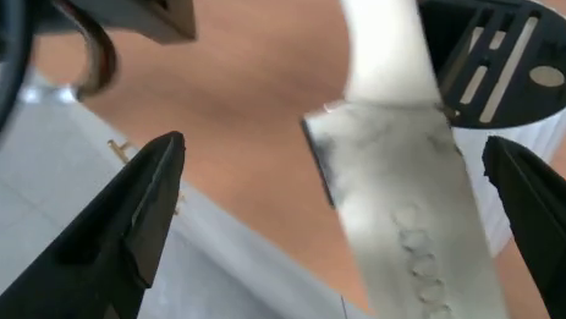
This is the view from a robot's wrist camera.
distance camera point <305, 190>
I need it in inches. Just the number.
Answer: 18.6
Quick one: depth of point <301, 187>? I need it in inches. Just the number.
Answer: 18.8
How far into the scene is point <320, 267>, counting from the camera? I need it in inches. Just the number.
Answer: 16.0
